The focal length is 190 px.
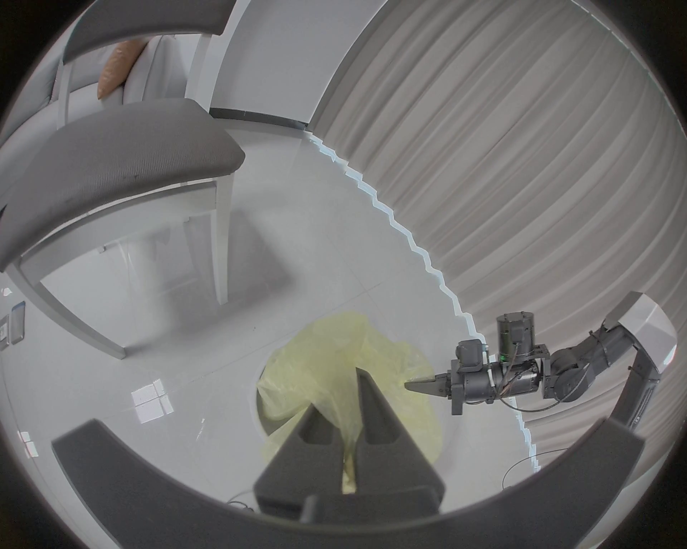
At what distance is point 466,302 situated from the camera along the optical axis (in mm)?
1132

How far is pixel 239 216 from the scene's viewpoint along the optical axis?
68.4 cm

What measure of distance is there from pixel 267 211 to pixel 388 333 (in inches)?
29.72

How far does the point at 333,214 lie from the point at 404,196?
61.8 centimetres

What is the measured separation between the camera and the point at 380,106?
1101 mm

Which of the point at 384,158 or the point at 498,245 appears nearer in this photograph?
the point at 498,245

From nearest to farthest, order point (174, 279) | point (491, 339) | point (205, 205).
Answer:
point (205, 205) → point (174, 279) → point (491, 339)

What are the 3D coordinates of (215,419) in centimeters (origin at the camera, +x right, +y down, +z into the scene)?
(-31.2, 35.0, 32.1)

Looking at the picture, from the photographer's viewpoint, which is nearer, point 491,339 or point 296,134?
point 491,339

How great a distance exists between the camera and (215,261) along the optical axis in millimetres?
342

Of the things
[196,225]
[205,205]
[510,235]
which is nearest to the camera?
[205,205]

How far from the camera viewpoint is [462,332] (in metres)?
1.06

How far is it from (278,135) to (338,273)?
140.6 cm

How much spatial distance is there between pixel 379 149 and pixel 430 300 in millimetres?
1150

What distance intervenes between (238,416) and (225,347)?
0.607ft

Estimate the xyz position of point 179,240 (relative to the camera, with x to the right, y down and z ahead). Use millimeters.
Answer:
(-562, -120, 500)

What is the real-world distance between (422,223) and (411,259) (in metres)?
0.29

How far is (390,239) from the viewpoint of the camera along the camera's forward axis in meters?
1.18

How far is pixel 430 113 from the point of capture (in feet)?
3.04

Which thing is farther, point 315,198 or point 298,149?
point 298,149

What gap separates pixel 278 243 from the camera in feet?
2.34

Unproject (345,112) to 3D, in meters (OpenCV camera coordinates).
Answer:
(0.015, -1.407, 1.275)

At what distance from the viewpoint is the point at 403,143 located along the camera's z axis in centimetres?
112.7
